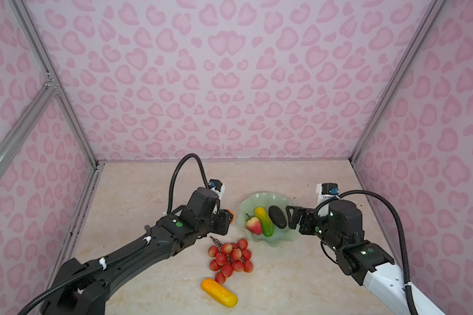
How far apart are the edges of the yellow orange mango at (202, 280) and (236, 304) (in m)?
0.12
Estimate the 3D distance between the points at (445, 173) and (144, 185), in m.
1.03
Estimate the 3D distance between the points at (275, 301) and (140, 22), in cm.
96.2
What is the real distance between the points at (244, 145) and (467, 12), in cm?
77.5
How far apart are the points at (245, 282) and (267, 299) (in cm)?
8.3
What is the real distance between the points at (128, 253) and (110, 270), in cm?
4.8
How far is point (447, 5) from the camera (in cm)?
77.0
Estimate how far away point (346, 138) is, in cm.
119.0
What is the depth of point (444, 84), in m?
0.80
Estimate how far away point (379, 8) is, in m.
0.81
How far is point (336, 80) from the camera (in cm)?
98.8
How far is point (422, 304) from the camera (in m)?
0.47
